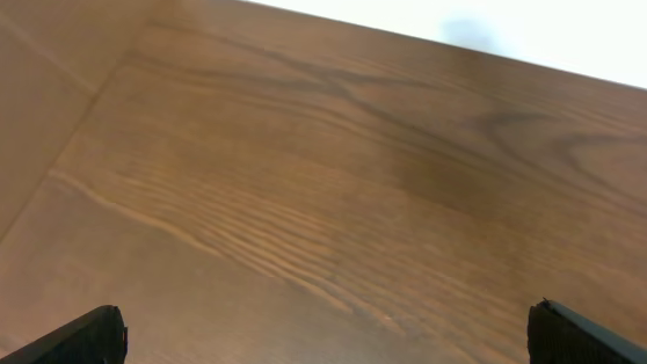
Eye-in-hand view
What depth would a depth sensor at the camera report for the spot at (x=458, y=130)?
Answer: 44.0 cm
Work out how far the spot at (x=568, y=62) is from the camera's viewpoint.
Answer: 42.4 cm
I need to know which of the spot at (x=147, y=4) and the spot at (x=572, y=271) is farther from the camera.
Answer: the spot at (x=147, y=4)
